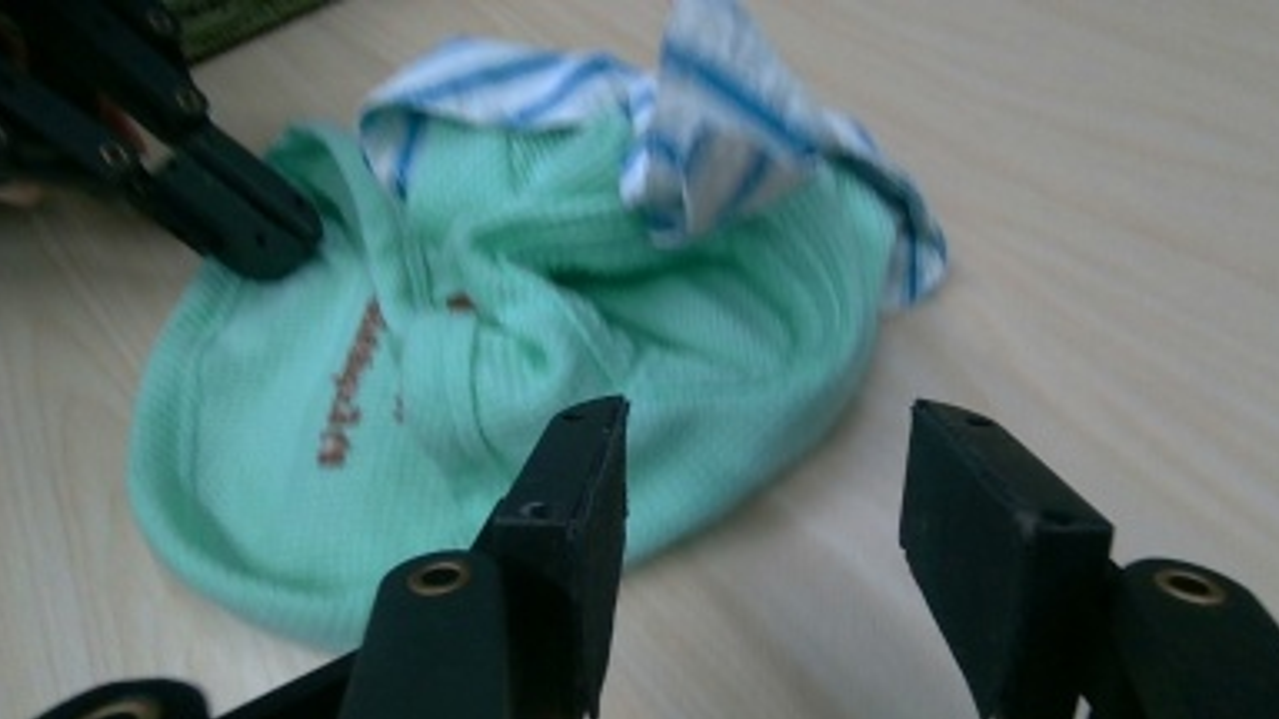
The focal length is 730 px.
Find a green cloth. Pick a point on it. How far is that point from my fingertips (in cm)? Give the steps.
Where the fingertips would meet: at (752, 441), depth ≈ 11.2 cm
Green cloth: at (491, 351), depth ≈ 16.7 cm
Forward = object depth − fingertip depth = 16.7 − 11.2 = 5.5 cm
Right of the fingertips ≈ -5.6 cm
Down from the fingertips ≈ -1.8 cm
Distance = √(forward² + right² + down²) = √(5.5² + (-5.6)² + (-1.8)²) = 8.1 cm
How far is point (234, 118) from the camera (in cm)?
28.2
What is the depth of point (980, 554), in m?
0.08
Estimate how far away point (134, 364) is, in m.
0.21
